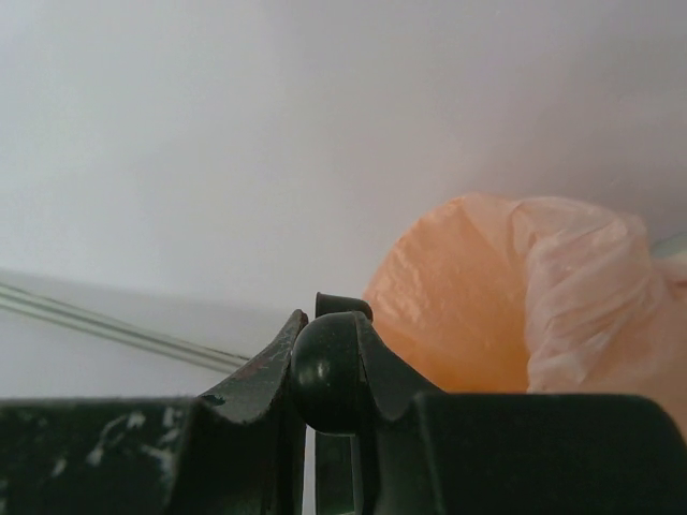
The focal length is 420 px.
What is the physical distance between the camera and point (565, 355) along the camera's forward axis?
0.206 meters

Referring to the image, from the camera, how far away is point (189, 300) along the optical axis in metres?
0.705

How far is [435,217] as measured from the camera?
36.1 centimetres

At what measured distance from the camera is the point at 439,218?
0.359 meters

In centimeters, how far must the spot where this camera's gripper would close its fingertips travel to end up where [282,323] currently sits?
60.1

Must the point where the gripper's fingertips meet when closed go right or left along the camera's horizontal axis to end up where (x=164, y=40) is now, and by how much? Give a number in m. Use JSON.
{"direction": "left", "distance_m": 0.142}

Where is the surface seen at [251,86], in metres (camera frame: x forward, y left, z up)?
(0.365, 0.080, 0.152)

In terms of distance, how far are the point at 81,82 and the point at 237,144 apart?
147mm

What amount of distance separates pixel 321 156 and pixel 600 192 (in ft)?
0.918

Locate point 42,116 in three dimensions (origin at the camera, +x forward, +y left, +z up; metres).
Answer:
(0.415, 0.300, 0.144)

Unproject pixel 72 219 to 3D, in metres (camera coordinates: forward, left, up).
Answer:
(0.548, 0.357, 0.055)

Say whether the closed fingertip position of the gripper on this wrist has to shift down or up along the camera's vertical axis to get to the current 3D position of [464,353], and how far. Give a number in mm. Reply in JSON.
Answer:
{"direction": "down", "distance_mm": 69}

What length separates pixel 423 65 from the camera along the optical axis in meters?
0.329

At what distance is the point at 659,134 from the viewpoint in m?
0.354

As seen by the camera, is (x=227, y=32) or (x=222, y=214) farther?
(x=222, y=214)

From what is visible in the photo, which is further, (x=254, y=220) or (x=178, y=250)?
(x=178, y=250)

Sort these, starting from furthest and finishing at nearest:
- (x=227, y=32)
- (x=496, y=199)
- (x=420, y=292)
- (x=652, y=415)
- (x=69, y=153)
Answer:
(x=69, y=153), (x=420, y=292), (x=227, y=32), (x=496, y=199), (x=652, y=415)

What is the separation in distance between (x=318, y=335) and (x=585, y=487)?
84 mm

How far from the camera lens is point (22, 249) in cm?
61.8

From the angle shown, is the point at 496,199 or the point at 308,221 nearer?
the point at 496,199

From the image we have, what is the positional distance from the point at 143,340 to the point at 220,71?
619 millimetres

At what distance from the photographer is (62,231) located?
0.571 metres

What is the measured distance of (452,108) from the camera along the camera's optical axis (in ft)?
1.172

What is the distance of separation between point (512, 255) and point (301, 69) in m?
0.224

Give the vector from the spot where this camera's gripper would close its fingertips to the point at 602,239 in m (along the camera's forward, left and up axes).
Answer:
(0.076, -0.143, 0.032)

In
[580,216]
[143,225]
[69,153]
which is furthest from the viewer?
[143,225]

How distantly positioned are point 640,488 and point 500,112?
0.371 metres
